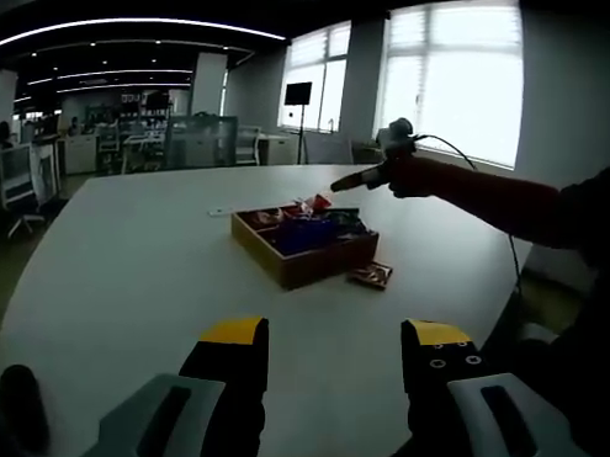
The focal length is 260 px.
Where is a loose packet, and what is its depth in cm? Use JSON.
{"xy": [372, 274], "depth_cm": 40.0}
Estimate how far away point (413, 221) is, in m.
0.695
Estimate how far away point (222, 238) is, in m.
0.466
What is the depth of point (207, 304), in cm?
28.2
